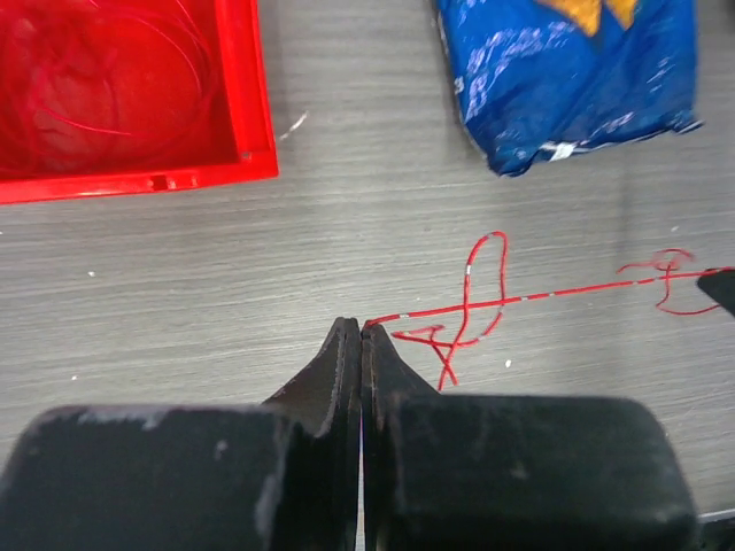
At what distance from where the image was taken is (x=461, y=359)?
0.350 metres

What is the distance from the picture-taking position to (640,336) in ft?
1.241

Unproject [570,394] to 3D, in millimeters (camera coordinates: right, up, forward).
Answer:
(170, -98, 378)

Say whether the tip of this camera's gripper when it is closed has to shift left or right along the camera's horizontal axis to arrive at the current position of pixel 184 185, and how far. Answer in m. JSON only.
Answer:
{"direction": "left", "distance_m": 0.084}

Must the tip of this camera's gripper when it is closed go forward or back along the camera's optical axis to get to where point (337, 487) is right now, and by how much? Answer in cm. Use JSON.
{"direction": "back", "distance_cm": 9.4}

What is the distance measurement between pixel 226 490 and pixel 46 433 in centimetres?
1.5

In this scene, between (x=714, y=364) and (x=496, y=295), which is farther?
(x=714, y=364)

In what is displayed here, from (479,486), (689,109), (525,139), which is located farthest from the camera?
(689,109)

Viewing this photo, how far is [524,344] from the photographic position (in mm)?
358

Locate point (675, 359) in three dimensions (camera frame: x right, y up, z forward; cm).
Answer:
(27.0, -7.2, 39.1)

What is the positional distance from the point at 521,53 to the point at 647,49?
9.0cm

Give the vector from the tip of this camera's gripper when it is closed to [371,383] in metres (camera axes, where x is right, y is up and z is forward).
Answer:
(0.004, -0.003, -0.058)

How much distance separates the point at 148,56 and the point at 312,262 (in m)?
0.158

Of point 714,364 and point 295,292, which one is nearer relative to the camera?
point 295,292

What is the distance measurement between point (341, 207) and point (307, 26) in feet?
0.370

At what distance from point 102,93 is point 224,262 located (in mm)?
121

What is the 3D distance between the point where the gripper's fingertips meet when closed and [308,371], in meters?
0.051

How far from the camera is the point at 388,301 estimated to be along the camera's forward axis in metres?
0.327

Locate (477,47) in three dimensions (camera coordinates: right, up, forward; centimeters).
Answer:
(6.7, 14.3, 27.7)

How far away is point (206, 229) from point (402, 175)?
0.135 meters

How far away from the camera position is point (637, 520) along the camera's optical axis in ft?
0.095

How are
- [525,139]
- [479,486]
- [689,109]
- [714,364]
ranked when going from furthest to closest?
[714,364] > [689,109] > [525,139] > [479,486]

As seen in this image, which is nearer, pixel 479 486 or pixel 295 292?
pixel 479 486

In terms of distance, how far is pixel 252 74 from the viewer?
24.5cm

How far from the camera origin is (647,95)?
0.299 meters

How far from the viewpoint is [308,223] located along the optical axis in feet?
0.996

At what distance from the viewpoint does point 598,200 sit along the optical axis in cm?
34.2
